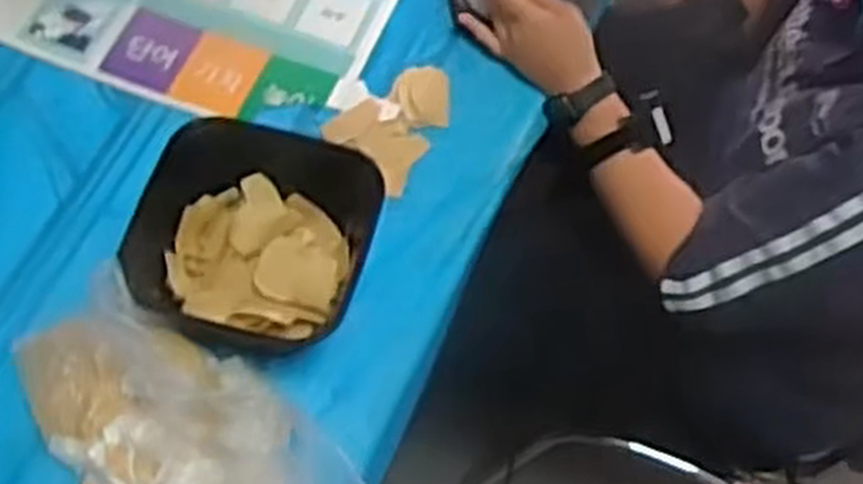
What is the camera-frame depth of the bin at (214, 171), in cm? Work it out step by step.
Edge pixels: (137, 200), (361, 276)
Real size parallel to the image plane ≈ 19.3 cm
Size in the image = √((361 − 137)² + (276 − 200)²) = 237 px
Focal length ≈ 1080 px
Distance from the camera = focal length × real size / size in the image = 1080 × 19.3 / 237 = 87.9 cm
